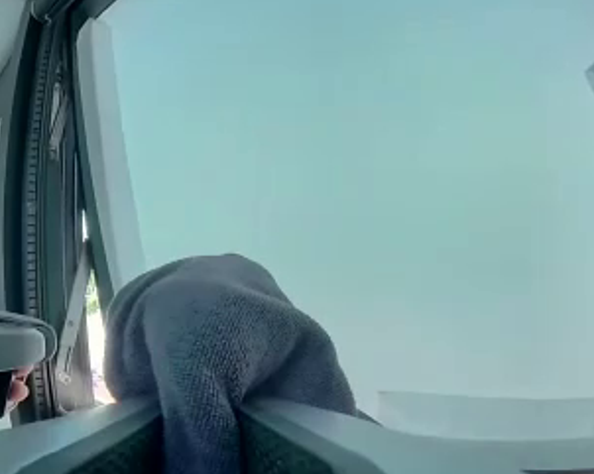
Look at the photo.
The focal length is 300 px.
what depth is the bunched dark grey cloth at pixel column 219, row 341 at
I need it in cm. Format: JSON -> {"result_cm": 9.2}
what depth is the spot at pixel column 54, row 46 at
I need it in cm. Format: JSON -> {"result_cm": 37.4}
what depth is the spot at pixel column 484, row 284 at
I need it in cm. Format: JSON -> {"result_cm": 29.4}
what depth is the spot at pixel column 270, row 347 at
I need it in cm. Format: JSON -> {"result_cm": 10.0}
